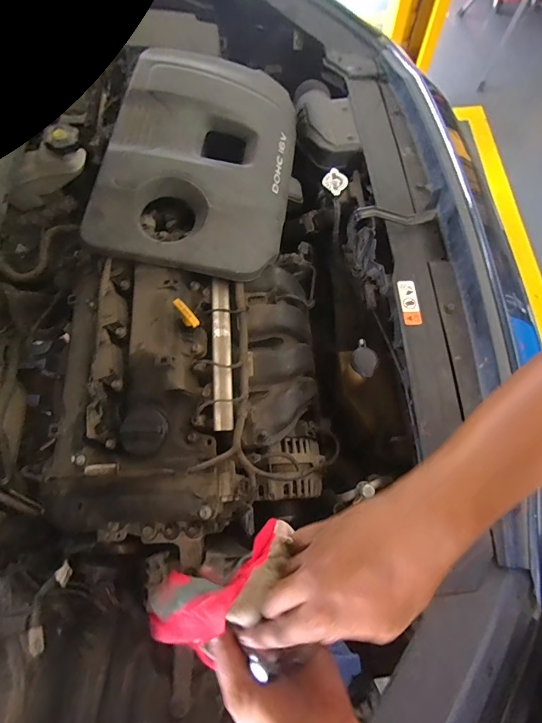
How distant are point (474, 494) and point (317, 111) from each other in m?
0.749

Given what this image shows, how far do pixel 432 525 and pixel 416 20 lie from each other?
2.129 metres

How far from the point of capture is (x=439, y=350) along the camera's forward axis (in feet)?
1.756

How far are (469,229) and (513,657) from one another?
0.557 metres

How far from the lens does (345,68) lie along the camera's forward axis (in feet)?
2.447

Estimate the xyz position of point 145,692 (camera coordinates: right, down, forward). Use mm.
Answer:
(-175, 462, 501)

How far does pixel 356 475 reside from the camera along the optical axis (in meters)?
0.721

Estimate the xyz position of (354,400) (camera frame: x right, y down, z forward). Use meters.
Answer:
(0.147, 0.069, 0.631)

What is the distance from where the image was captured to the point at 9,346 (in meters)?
0.774

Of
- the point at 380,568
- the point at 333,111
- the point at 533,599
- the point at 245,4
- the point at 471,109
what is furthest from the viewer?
the point at 471,109

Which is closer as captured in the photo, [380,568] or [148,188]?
[380,568]

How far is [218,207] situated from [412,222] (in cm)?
32.2

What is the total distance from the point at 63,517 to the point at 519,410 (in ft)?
1.835

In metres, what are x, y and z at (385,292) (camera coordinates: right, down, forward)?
(0.184, -0.111, 0.576)

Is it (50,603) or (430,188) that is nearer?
(50,603)

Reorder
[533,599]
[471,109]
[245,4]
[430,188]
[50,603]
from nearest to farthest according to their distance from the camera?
[533,599], [50,603], [430,188], [245,4], [471,109]

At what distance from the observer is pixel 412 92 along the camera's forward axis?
685 mm

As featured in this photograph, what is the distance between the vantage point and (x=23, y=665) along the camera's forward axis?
1.375 feet

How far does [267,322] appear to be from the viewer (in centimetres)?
59.6

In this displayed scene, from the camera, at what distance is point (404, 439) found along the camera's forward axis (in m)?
0.594

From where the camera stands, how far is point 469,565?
435 millimetres

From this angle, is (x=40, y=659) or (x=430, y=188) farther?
(x=430, y=188)

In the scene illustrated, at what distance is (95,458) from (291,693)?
364 mm
